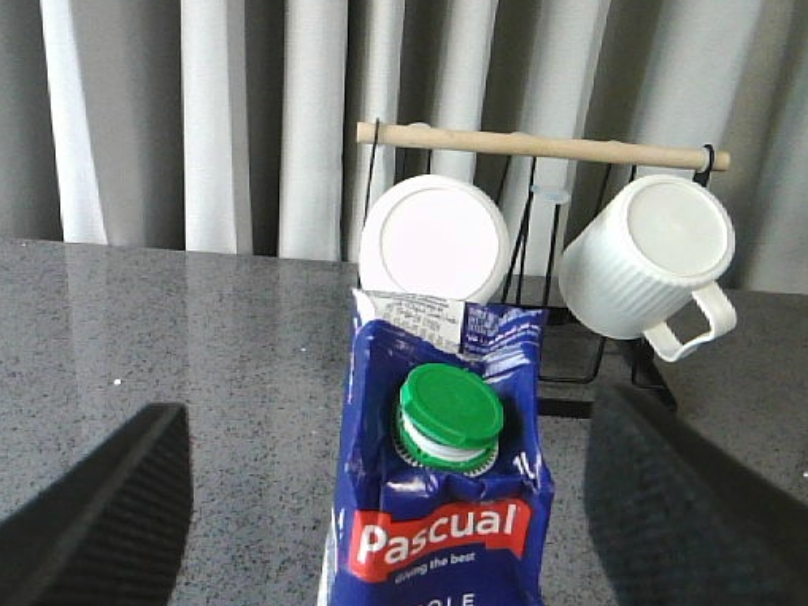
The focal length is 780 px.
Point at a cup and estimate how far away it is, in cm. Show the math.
Location: (656, 251)
Edge pixels: (600, 214), (725, 332)
Size in the image = sqrt((725 - 600)**2 + (332 - 214)**2) = 172 px
True size ~ 9.8 cm
Distance from the camera = focal length * true size / size in the image = 780 * 9.8 / 172 = 44.4 cm
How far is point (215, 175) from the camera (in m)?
0.662
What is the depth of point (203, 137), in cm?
64.7
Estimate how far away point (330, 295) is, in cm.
64.8
